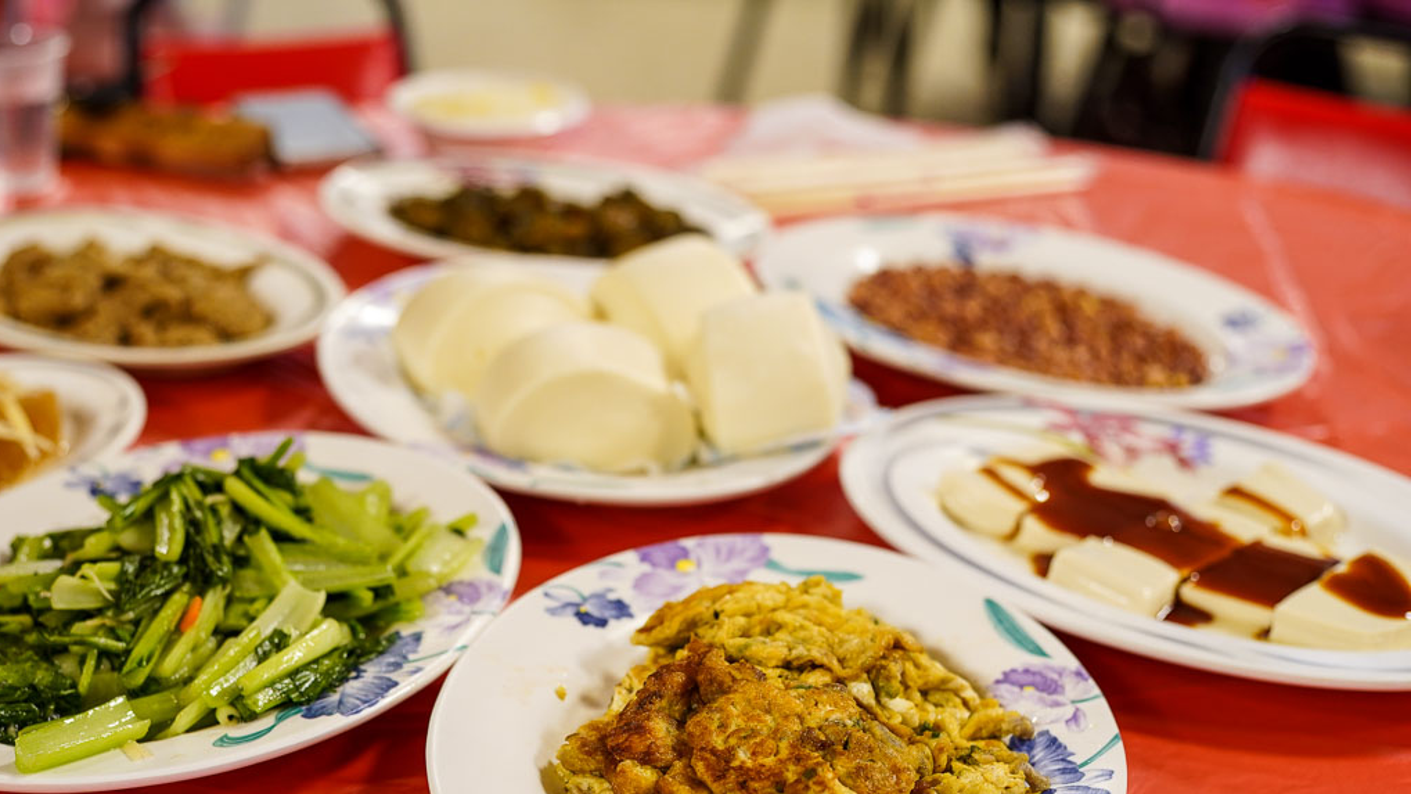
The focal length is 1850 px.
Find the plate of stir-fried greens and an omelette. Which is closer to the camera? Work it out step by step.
Plate of stir-fried greens: at (168, 611), depth ≈ 64.8 cm
Omelette: at (791, 753), depth ≈ 56.9 cm
Comparison: 56.9 < 64.8
Closer: omelette
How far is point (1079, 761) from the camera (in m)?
0.60
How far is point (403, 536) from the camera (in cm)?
70.6
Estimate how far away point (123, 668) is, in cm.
62.8
